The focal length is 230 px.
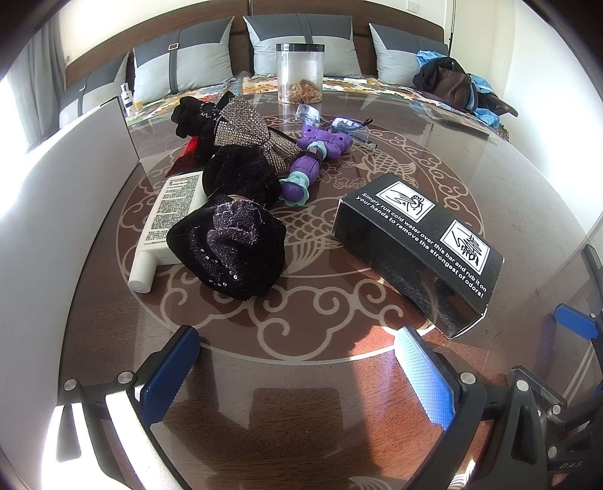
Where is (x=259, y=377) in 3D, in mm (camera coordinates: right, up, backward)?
(-18, -55, -101)

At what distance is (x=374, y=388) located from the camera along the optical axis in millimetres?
97

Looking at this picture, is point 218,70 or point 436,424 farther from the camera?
point 218,70

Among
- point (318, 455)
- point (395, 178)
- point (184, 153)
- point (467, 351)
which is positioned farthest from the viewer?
point (184, 153)

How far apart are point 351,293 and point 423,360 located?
57mm

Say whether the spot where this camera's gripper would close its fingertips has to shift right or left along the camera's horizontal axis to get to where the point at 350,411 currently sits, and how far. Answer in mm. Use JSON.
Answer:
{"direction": "right", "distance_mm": 26}

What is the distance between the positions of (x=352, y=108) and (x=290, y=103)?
0.356 feet

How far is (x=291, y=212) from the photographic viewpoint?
166 mm

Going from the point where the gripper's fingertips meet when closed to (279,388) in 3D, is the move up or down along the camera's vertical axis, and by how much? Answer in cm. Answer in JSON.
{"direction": "down", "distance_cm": 2.5}

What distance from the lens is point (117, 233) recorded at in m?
0.159

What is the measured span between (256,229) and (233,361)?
0.214ft

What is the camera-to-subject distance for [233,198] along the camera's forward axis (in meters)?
0.129

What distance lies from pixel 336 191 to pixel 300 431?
6.59 inches

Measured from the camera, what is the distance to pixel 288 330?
0.379ft

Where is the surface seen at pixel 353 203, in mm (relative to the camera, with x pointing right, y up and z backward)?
(32, 32, -122)

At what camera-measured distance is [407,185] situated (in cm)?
13.7

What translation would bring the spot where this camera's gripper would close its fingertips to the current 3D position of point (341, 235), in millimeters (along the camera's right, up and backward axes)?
(29, 51, -12)

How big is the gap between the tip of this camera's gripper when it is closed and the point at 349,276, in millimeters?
42

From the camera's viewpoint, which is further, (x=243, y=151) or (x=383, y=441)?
(x=243, y=151)

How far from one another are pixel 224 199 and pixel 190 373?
0.096 meters

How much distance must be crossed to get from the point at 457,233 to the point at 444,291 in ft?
0.131

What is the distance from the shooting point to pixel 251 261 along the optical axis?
105mm

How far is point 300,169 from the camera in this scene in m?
0.165

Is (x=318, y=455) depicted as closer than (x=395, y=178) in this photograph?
Yes

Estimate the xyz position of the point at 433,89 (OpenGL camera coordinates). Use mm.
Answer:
(716, 897, -796)

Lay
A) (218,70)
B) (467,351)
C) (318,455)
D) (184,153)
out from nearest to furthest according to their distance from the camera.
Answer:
(318,455), (467,351), (184,153), (218,70)

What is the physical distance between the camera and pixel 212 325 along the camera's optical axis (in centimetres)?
11.6
